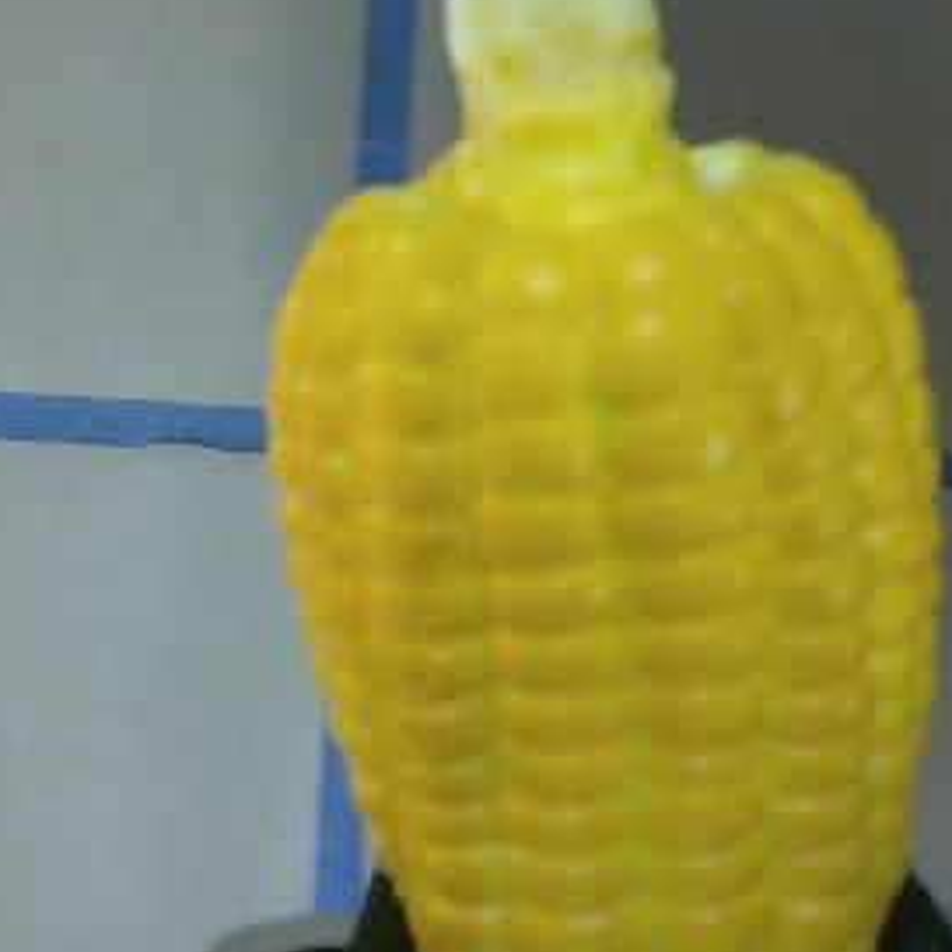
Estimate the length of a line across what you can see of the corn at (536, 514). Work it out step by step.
Actual size ≈ 5.1 cm
Edge pixels: (281, 514), (936, 514)
Apparent size = 936 - 281 = 655 px
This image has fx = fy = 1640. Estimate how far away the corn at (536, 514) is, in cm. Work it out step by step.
Distance = focal length * actual size / apparent size = 1640 * 5.1 / 655 = 12.8 cm
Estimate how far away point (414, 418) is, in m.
0.119
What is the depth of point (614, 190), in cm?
12.1
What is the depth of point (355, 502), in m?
0.122
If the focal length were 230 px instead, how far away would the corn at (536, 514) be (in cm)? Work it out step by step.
Distance = focal length * actual size / apparent size = 230 * 5.1 / 655 = 1.8 cm
